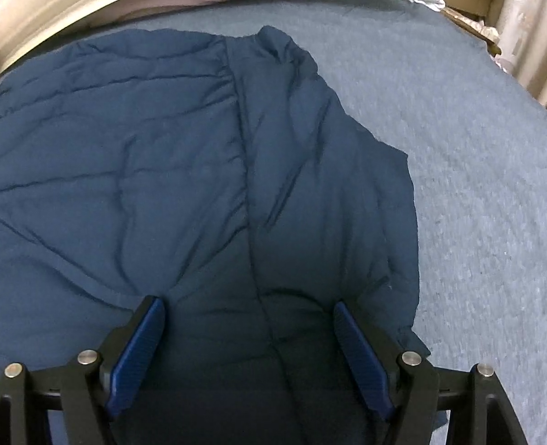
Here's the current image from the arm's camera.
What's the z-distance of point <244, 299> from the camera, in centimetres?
11.9 centimetres.
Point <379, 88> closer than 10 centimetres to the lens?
No.
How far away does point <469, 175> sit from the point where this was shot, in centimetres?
19.6 centimetres.
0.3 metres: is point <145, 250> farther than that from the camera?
No.
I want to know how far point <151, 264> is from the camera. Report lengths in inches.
4.8 inches.
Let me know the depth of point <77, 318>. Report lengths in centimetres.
10.6 centimetres.
